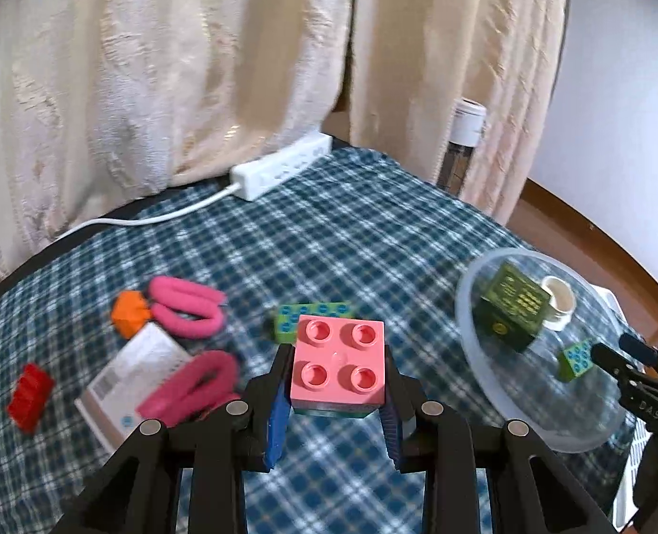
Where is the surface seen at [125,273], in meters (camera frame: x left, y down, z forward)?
(0.225, 0.006, 0.268)

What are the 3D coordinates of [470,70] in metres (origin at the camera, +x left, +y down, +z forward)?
(-0.405, -0.572, 0.630)

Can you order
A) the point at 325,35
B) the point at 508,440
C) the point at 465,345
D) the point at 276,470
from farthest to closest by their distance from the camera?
1. the point at 325,35
2. the point at 465,345
3. the point at 276,470
4. the point at 508,440

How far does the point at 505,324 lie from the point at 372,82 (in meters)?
0.500

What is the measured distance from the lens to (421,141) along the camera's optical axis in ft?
1.733

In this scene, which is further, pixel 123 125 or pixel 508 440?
pixel 123 125

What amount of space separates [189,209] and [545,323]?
0.427 metres

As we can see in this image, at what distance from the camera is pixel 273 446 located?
0.220ft

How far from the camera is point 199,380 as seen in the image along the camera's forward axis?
17.4 centimetres

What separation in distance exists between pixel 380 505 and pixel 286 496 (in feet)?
0.199

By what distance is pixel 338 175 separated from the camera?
43.4 cm

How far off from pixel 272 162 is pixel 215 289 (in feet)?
0.670

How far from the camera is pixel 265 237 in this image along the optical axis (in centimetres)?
31.8

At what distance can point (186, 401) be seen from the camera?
16.3 cm

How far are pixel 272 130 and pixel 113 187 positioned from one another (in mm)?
233

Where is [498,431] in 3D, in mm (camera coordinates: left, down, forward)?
(-49, 47, 64)

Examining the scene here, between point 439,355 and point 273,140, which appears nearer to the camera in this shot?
point 439,355

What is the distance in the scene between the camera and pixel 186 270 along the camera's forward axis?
0.277m

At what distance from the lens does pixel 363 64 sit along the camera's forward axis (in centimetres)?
44.7

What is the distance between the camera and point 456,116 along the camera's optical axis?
52.5 centimetres

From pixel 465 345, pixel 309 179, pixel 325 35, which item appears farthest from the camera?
pixel 309 179

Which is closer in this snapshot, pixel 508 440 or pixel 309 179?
pixel 508 440

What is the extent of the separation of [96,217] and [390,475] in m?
0.476
